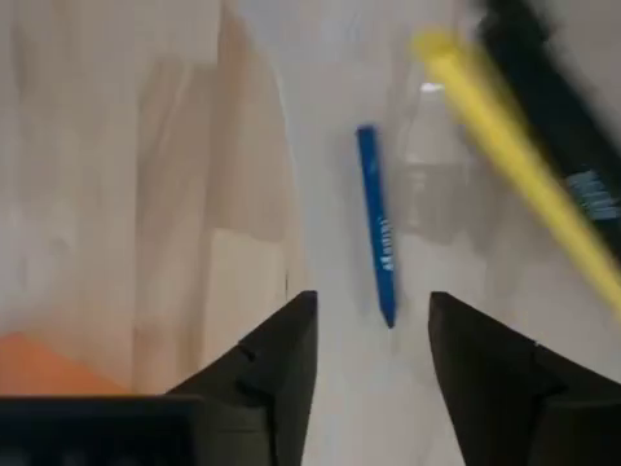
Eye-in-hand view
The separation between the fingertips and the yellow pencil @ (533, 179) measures 0.081 m.
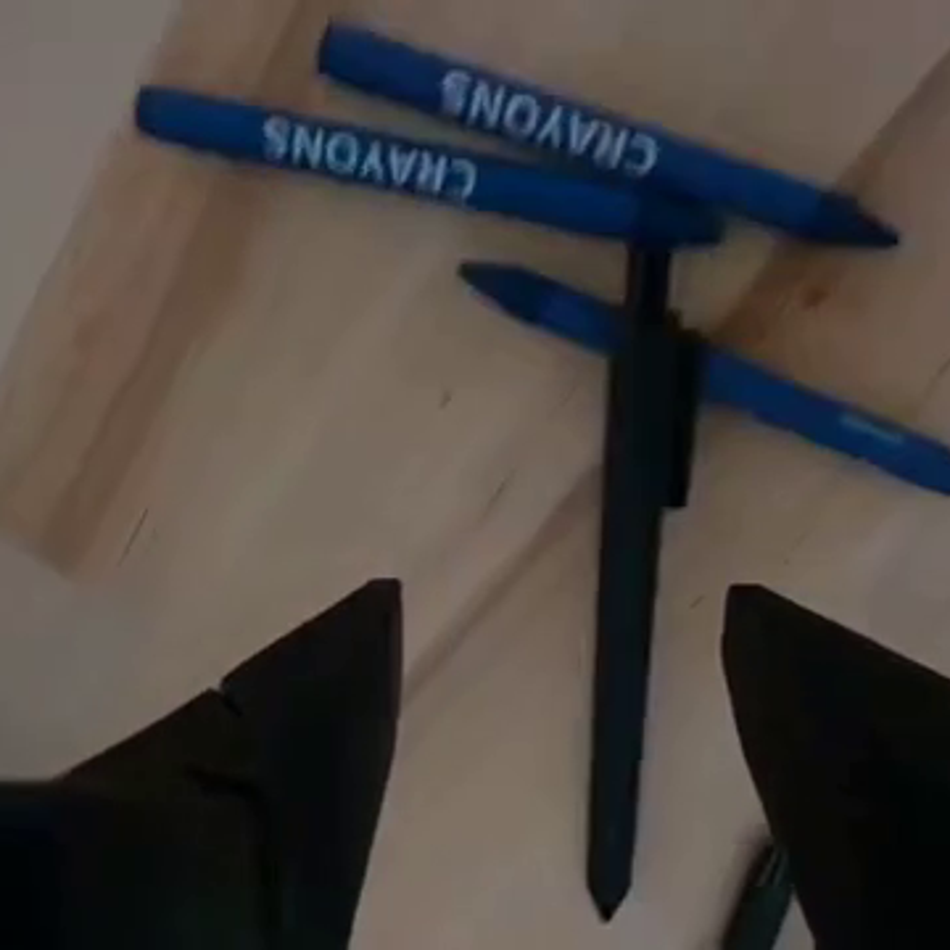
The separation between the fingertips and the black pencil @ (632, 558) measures 0.042 m.
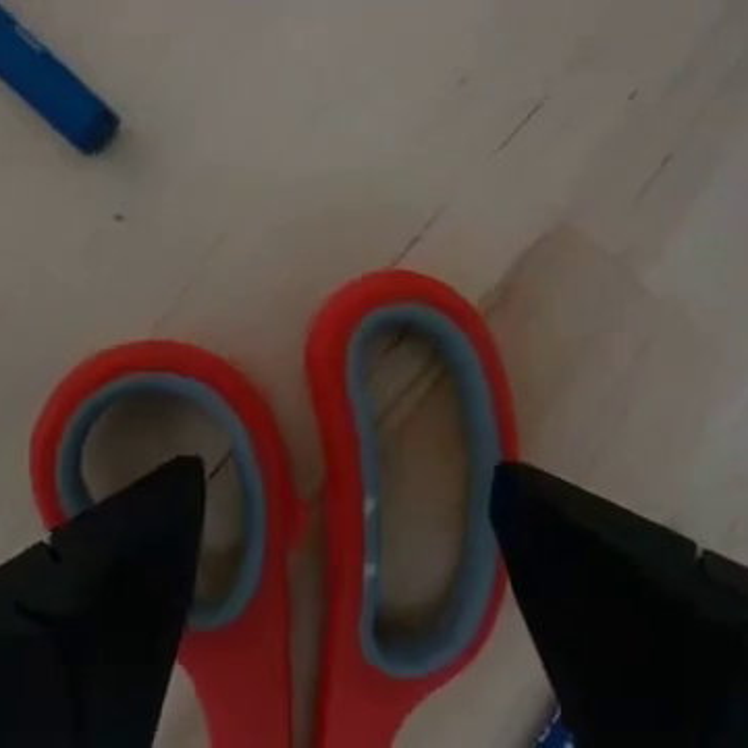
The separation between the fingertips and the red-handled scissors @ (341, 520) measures 0.005 m.
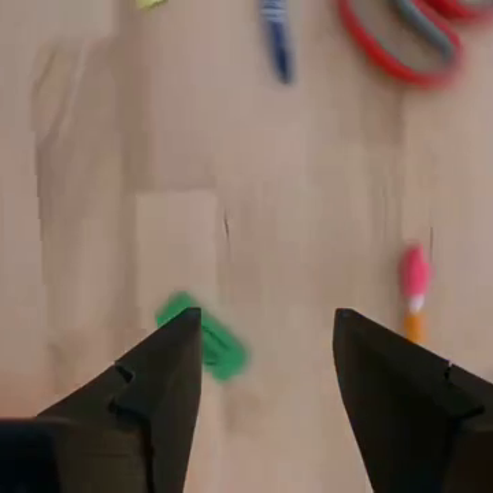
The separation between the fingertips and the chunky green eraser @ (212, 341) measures 0.117 m.
